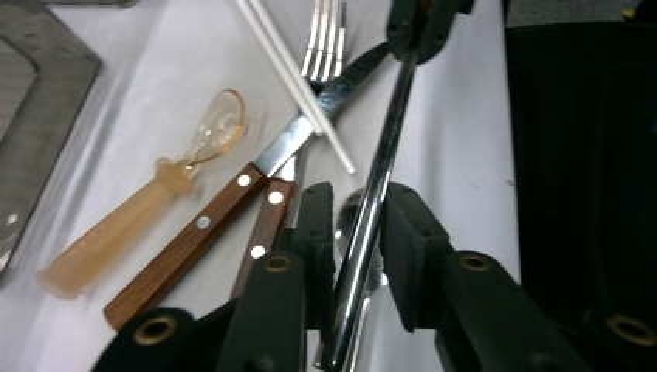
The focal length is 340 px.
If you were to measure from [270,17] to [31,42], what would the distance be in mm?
127

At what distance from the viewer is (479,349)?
52 mm

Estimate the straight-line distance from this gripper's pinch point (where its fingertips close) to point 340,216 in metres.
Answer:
0.050

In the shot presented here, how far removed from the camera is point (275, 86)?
196 millimetres

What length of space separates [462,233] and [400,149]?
5.0 centimetres

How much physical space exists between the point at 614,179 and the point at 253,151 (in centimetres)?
20.8

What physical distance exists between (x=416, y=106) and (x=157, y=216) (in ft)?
0.487

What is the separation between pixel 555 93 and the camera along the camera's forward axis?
0.238m

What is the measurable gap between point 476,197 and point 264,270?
0.122 m

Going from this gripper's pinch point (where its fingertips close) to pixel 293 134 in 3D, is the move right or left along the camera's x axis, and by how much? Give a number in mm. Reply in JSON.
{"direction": "left", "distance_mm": 27}

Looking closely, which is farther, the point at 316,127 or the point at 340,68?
the point at 340,68

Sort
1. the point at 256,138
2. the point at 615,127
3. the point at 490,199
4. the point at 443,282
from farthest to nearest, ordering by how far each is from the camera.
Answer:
the point at 615,127 → the point at 256,138 → the point at 490,199 → the point at 443,282

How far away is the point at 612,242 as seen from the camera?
0.598 feet

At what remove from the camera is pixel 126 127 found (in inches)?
7.81

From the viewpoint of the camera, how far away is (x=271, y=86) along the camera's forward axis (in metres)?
0.196

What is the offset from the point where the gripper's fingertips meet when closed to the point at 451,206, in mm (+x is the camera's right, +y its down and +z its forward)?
(48, 2, 45)

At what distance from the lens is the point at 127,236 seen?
0.167 meters

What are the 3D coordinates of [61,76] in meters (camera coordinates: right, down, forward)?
(-0.151, -0.062, 0.189)

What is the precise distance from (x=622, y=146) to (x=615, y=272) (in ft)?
0.252

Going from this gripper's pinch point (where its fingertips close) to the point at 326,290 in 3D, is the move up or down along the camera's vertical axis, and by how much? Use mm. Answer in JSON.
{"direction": "down", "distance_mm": 17}

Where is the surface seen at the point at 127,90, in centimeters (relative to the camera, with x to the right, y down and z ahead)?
(-12.5, -6.0, 20.8)

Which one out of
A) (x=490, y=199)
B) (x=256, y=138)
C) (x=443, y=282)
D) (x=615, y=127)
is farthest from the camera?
(x=615, y=127)

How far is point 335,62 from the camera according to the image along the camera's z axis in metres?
0.193

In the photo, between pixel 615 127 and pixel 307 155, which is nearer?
pixel 307 155

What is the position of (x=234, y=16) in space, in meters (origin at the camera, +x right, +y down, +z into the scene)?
(-0.061, -0.111, 0.219)

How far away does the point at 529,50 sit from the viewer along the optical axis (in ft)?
0.934

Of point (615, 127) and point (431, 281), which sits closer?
point (431, 281)
